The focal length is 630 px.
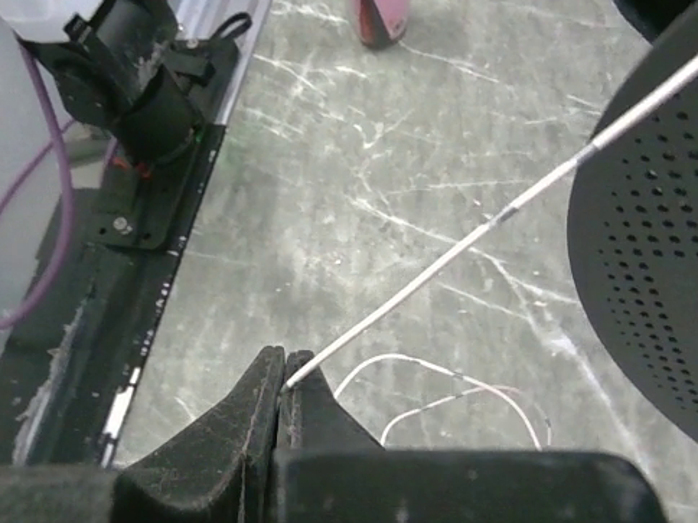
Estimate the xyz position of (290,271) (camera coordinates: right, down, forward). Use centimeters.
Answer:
(-4.1, 0.7, 42.8)

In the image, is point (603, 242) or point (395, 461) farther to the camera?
point (603, 242)

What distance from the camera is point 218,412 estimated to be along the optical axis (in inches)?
3.97

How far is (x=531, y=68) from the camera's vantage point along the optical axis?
1.504 feet

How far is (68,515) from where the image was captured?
31 millimetres

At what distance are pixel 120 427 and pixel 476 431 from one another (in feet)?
0.753

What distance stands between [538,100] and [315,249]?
186 mm

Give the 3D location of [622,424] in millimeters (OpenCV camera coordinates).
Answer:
(147, 88, 341)

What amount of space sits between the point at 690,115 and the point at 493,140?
13.00 inches

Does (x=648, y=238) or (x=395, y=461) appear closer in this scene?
(x=395, y=461)

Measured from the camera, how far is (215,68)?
1.704ft

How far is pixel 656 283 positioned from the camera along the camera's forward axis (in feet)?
0.487

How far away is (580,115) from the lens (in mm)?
432

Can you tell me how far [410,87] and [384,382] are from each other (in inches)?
8.91

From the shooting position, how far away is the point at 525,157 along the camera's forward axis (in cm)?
42.7

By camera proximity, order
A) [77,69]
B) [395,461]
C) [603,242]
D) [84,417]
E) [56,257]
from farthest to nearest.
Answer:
[56,257] > [84,417] > [77,69] > [603,242] > [395,461]

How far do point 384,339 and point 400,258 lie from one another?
56mm

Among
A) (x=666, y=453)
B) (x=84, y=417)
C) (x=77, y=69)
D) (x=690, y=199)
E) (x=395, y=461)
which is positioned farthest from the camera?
(x=84, y=417)

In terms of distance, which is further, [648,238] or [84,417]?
[84,417]

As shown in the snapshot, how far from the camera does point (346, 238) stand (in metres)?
0.430

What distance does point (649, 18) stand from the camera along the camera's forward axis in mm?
153

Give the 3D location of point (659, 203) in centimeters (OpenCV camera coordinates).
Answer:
(6.3, -1.2, 13.2)

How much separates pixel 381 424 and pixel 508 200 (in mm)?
166
